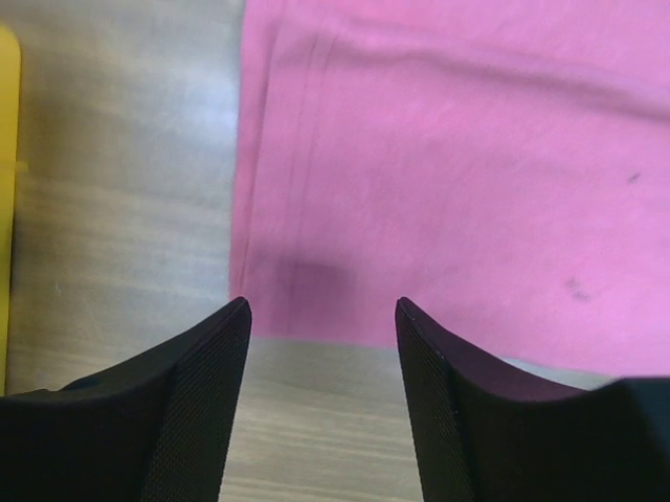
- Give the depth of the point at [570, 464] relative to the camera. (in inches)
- 1.7 in.
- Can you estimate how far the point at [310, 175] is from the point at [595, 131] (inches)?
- It comes to 4.8 in.
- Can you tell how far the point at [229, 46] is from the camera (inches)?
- It's roughly 6.3 in from the lens.
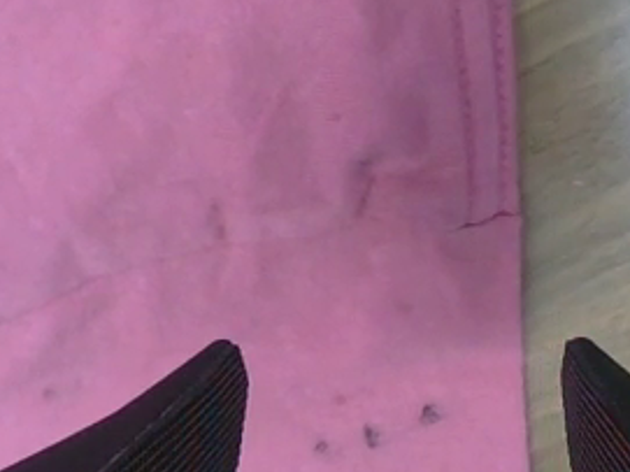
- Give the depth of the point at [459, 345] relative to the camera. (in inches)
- 7.7 in.
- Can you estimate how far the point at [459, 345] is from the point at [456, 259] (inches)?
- It comes to 0.8 in.
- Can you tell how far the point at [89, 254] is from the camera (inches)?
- It's roughly 8.0 in from the lens.
